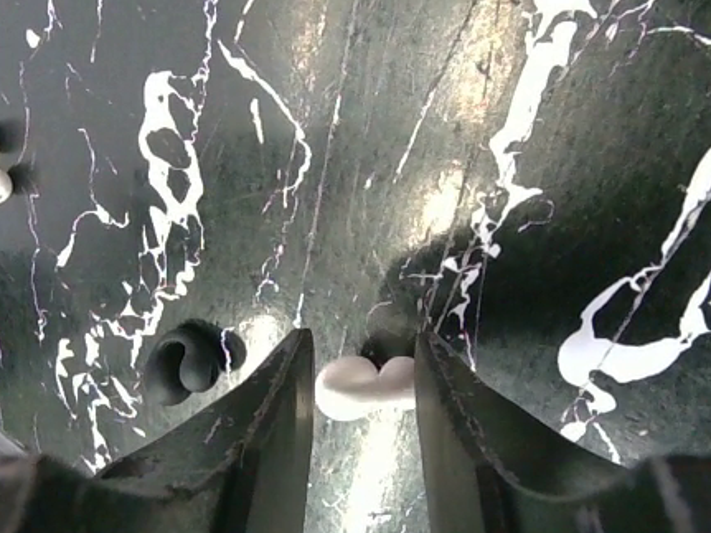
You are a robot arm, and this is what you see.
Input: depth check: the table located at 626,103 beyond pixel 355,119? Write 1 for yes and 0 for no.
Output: 0
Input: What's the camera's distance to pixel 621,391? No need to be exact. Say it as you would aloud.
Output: Five inches.
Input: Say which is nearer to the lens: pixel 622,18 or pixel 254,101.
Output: Pixel 622,18.
